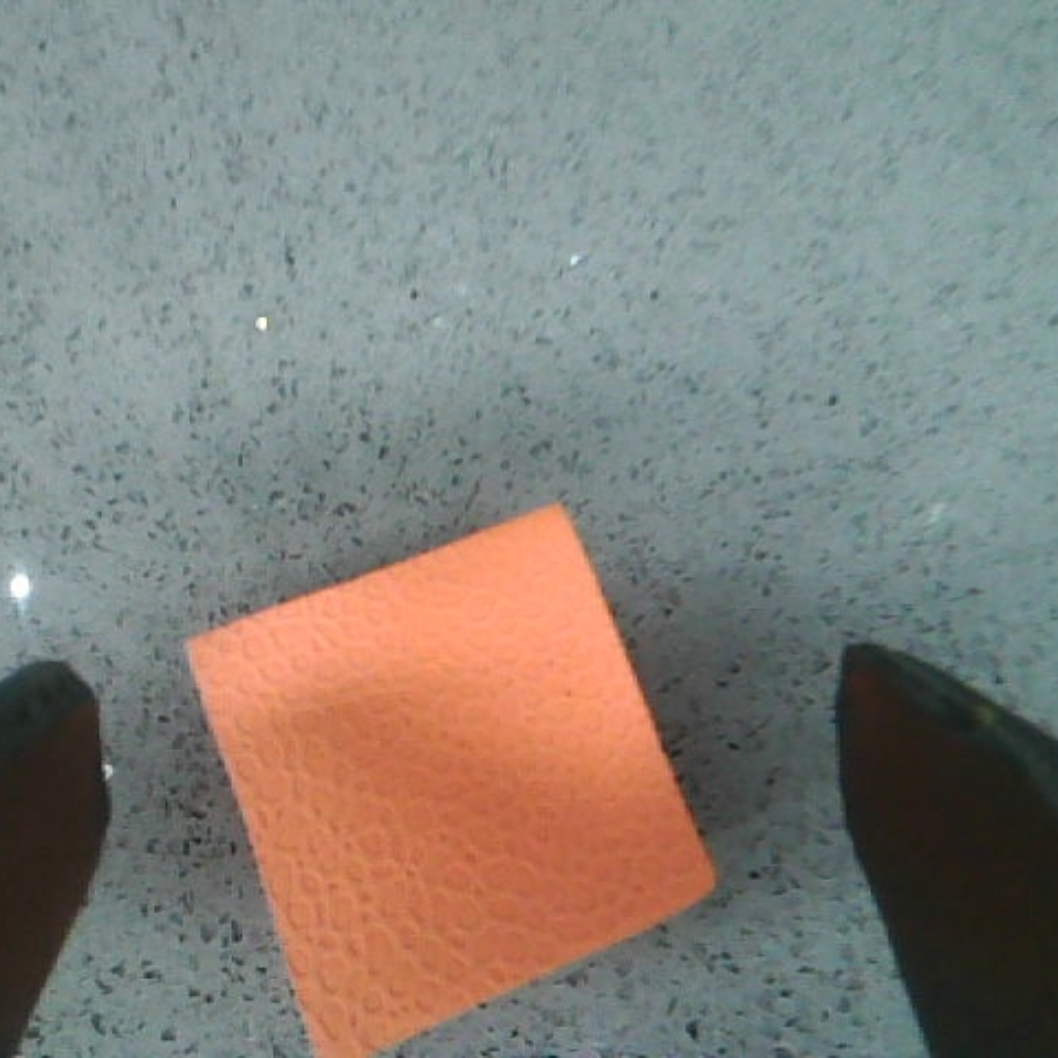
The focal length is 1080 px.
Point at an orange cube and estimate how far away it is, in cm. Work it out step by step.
Location: (468, 816)
Edges: (362, 578), (523, 981)
Apparent size = √((523 − 362)² + (981 − 578)²) = 434 px
True size ≈ 5.7 cm
Distance = focal length × true size ÷ apparent size = 1080 × 5.7 ÷ 434 = 14.2 cm
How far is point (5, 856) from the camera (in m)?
0.085
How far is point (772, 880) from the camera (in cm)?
20.5
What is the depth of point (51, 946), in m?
0.094
